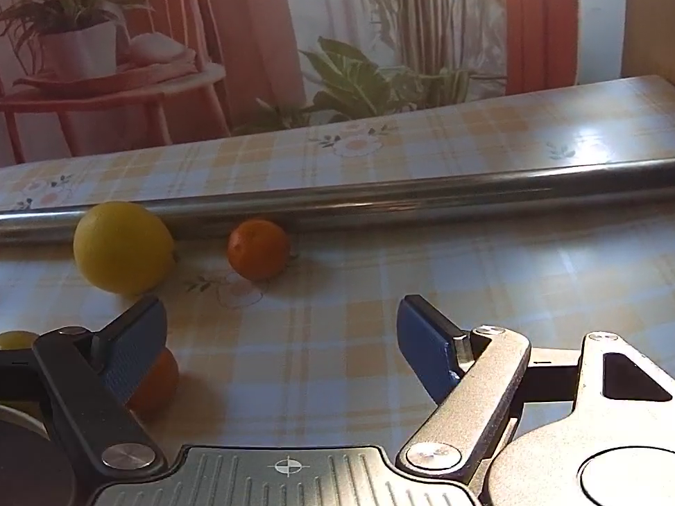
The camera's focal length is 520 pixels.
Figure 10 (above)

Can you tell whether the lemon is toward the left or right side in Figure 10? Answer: left
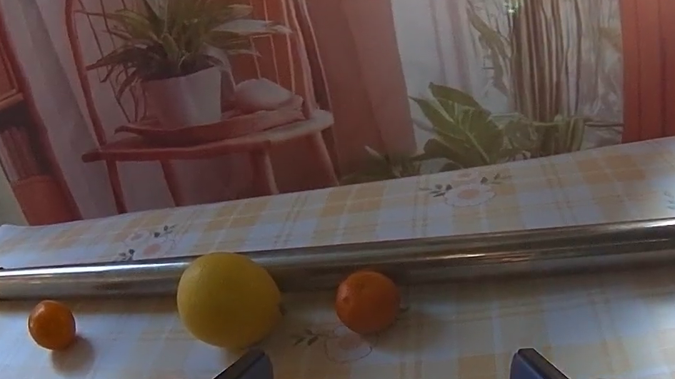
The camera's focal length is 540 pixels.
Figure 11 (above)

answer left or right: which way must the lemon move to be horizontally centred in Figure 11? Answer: right
